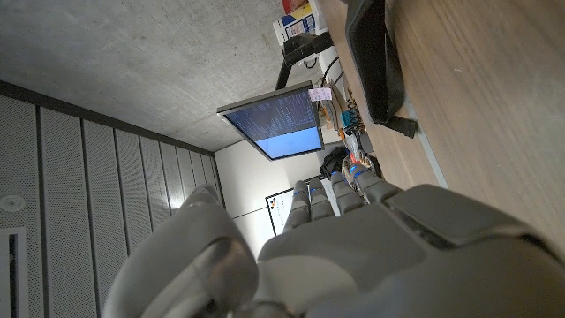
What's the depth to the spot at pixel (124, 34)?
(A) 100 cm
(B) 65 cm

(A) 100 cm

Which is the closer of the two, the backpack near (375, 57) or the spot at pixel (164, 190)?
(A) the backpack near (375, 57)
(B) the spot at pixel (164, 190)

(A) the backpack near (375, 57)

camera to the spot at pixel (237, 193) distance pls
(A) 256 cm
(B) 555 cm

(A) 256 cm

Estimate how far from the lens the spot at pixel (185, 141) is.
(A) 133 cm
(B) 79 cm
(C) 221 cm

(C) 221 cm

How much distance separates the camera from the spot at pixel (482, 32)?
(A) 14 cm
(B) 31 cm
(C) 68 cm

(A) 14 cm

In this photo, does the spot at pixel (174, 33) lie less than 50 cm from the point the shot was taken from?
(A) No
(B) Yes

(A) No

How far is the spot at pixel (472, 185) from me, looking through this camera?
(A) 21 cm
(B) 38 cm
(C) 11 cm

(A) 21 cm

